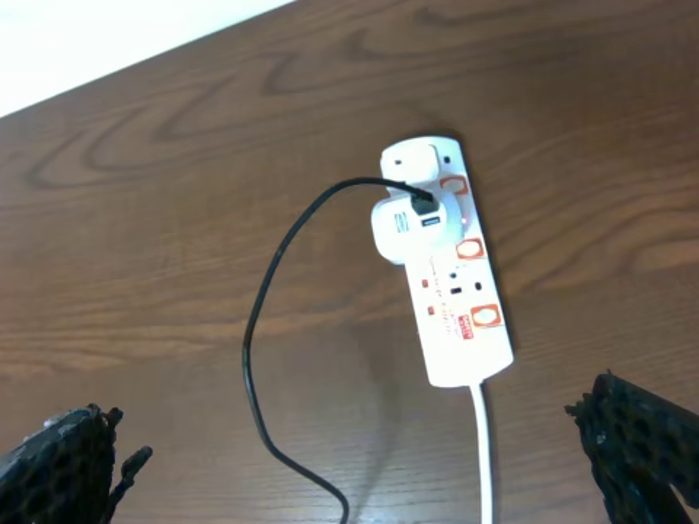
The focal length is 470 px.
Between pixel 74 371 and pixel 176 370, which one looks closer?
pixel 176 370

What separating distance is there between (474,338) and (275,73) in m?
0.337

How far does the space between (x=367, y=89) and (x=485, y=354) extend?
27.2 cm

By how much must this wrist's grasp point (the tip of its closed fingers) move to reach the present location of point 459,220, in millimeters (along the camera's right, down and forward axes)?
(86, -66, 264)

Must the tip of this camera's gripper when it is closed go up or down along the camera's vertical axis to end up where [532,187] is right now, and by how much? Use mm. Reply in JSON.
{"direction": "up", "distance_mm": 97}

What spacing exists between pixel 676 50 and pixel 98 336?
1.968ft

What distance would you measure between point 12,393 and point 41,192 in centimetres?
23.8

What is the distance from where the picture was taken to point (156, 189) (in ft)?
1.677

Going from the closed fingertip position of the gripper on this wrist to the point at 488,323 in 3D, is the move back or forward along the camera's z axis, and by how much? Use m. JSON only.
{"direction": "forward", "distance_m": 0.269}

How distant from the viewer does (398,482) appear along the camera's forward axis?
38.4 centimetres

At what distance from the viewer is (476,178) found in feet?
1.358

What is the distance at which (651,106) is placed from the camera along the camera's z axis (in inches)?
15.17

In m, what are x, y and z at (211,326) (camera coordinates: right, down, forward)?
(-0.135, 0.064, 0.459)

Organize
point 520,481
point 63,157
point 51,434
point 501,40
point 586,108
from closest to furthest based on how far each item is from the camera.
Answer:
point 51,434, point 520,481, point 586,108, point 501,40, point 63,157

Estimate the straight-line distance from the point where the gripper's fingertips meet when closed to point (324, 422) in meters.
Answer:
0.333

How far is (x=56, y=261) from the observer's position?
53.3 cm

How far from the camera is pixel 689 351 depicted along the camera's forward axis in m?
0.345

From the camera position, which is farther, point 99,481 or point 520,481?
point 520,481

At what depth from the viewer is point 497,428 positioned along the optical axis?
37.1cm

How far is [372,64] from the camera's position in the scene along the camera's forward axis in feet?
1.527

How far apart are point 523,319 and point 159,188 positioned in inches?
15.42

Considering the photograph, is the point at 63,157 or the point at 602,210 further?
the point at 63,157

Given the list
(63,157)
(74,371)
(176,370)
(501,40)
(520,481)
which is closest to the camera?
(520,481)

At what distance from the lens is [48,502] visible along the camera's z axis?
0.078 meters

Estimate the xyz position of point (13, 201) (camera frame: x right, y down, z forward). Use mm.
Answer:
(-421, -76, 571)

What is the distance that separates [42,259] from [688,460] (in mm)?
625

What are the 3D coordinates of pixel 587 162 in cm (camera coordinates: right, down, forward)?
(19.4, -8.1, 39.1)
